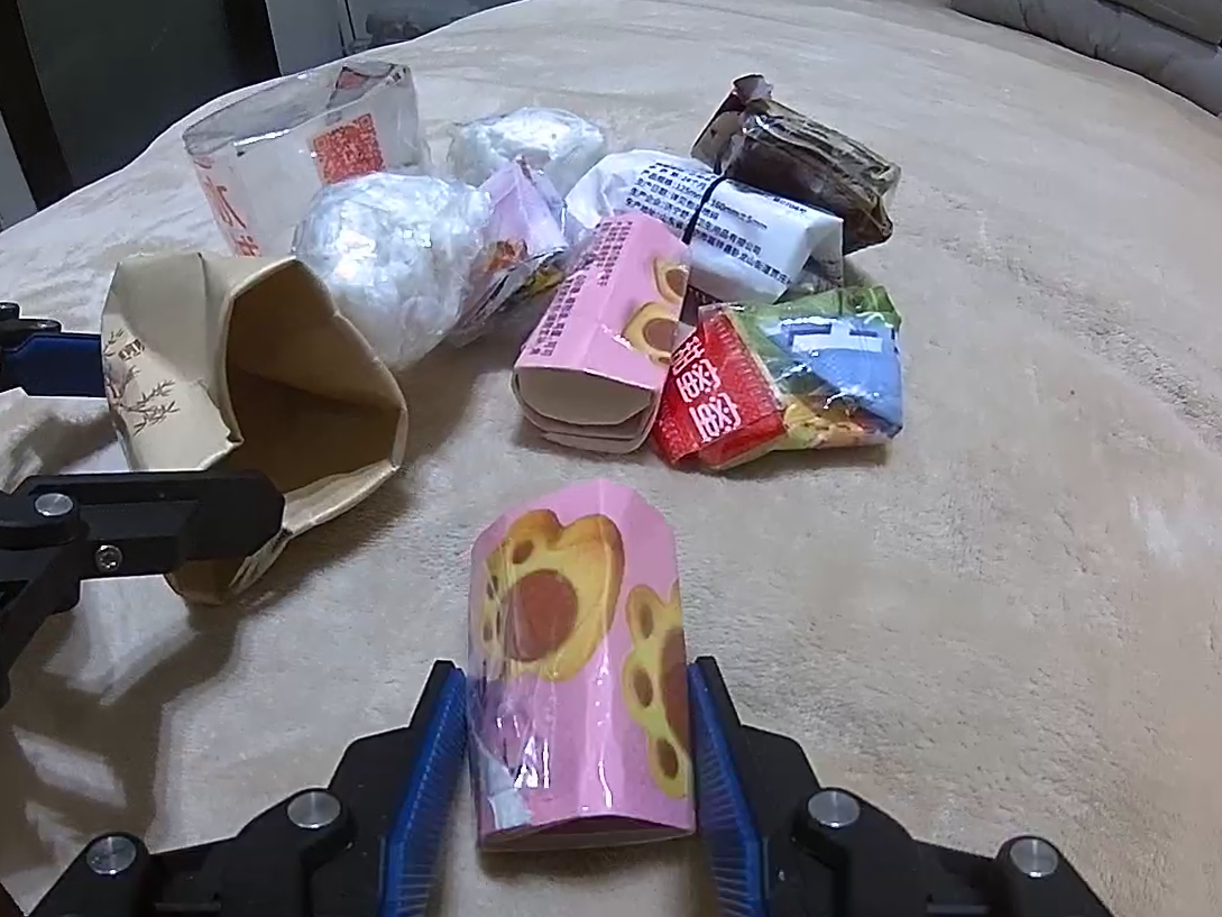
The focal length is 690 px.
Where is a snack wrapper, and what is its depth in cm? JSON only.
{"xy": [578, 651], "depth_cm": 10.3}
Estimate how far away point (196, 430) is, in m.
0.12
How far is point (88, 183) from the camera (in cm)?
110.1
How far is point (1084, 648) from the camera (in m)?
0.12
